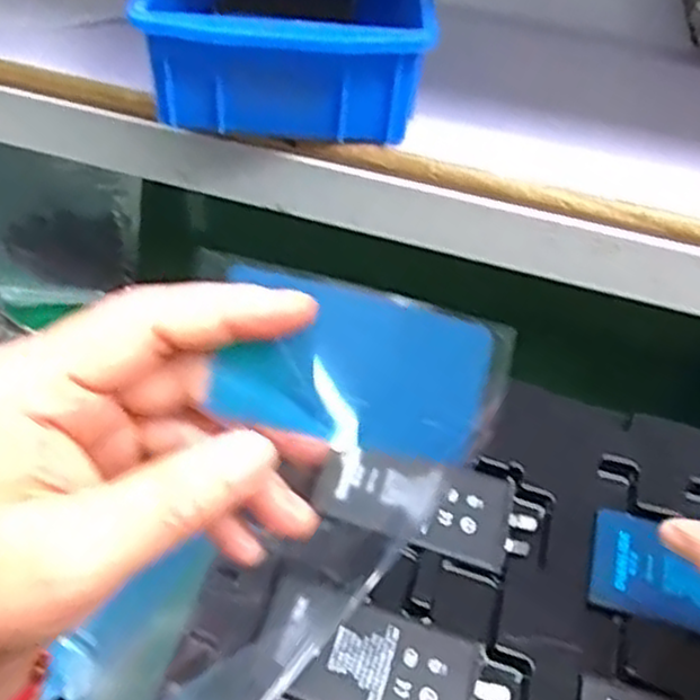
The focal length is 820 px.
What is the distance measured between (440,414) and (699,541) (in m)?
0.107

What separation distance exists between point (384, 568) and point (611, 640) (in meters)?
0.093

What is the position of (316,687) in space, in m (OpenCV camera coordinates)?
(-0.013, 0.125, 0.318)

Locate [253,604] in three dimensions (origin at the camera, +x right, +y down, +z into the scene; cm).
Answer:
(-3.8, 10.0, 33.1)

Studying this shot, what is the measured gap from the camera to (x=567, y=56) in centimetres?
51.7

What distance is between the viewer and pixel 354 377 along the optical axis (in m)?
0.236

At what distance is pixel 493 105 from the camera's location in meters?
0.540

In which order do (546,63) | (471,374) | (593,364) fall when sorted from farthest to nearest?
(593,364), (546,63), (471,374)

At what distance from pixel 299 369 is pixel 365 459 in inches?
5.85

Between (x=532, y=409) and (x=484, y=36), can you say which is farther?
(x=484, y=36)

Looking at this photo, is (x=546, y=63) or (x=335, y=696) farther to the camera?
(x=546, y=63)

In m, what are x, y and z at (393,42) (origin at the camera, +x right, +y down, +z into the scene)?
(0.019, -0.131, 0.342)

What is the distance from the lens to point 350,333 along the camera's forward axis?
9.20 inches

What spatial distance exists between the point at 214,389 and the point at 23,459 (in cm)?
5.2

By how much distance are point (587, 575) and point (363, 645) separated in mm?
100

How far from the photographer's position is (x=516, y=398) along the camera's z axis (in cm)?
39.6

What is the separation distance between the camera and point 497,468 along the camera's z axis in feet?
1.247

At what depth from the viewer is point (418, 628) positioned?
13.26 inches

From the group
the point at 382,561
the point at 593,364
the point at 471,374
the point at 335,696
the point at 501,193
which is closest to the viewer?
the point at 471,374

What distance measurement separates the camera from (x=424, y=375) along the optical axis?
0.800 ft

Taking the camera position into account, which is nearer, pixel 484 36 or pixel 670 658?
pixel 670 658

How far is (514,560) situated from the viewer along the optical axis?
35.7 cm

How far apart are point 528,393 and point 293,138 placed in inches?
6.56
